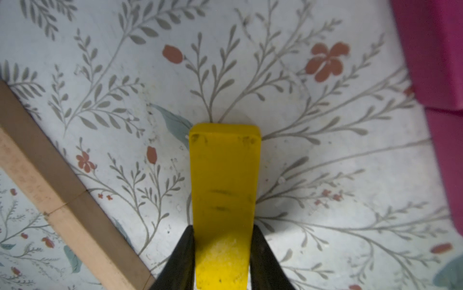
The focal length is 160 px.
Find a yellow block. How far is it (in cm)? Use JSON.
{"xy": [219, 215], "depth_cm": 7.9}
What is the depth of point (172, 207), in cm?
10.1
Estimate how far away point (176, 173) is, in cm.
9.3
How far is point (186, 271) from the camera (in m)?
0.071
